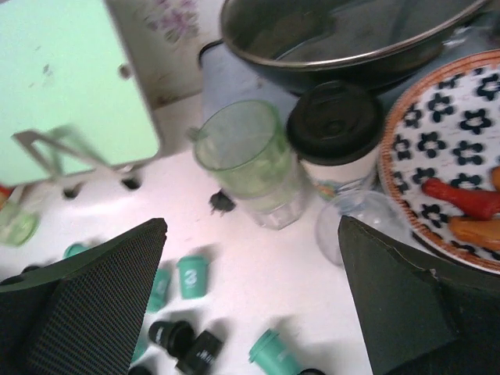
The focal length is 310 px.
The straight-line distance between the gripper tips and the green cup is 12.9 cm.
